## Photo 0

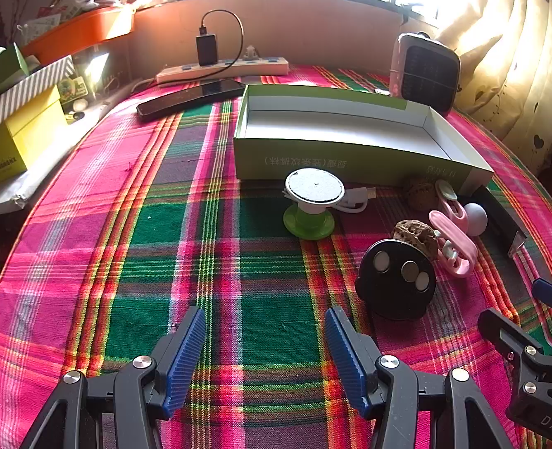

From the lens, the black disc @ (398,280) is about 12.0 cm away.
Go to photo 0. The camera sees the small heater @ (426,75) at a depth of 29.7 cm.
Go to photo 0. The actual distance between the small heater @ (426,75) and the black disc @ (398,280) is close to 36.2 cm.
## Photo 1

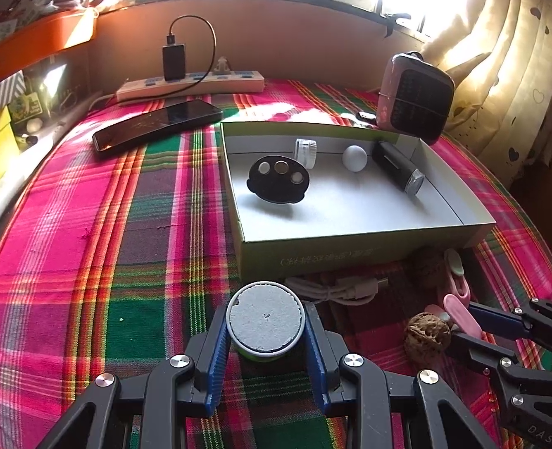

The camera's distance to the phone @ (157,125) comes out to 25.8 cm.
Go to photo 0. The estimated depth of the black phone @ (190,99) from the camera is 30.4 cm.
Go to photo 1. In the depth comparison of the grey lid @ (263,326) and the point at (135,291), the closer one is the grey lid @ (263,326).
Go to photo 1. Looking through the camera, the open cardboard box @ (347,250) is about 14.4 cm away.
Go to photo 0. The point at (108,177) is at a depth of 20.5 cm.
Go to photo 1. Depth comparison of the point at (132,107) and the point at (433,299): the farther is the point at (132,107).
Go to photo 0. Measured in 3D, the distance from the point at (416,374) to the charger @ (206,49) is 54.3 cm.
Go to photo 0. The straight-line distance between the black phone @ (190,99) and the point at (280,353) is 32.6 cm.
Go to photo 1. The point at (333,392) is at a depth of 6.6 cm.
